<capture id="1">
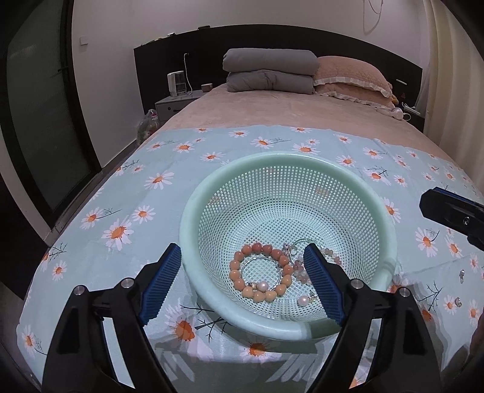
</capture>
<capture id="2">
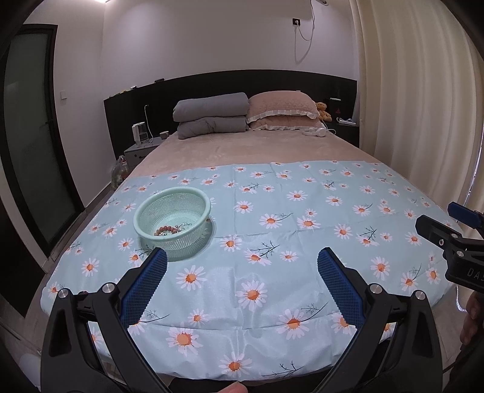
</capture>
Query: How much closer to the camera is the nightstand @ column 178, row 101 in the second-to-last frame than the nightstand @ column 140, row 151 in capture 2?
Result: 32 centimetres
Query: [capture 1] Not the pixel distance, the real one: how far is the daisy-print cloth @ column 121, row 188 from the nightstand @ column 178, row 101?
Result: 123 centimetres
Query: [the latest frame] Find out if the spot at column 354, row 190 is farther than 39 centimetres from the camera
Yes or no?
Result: Yes
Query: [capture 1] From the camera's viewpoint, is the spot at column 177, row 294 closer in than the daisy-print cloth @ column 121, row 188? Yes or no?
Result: Yes
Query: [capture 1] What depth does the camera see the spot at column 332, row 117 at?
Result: 65 centimetres
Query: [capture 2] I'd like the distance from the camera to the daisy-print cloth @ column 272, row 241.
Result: 44 centimetres
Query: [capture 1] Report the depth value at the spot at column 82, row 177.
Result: 108 centimetres
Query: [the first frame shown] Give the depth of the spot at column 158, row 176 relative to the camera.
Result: 35 centimetres
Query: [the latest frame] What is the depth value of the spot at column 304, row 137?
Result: 130 centimetres
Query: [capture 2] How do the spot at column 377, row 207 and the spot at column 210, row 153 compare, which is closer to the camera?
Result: The spot at column 377, row 207
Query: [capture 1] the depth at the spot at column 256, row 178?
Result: 24 centimetres
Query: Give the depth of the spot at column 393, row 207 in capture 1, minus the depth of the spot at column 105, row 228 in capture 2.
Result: -25 centimetres
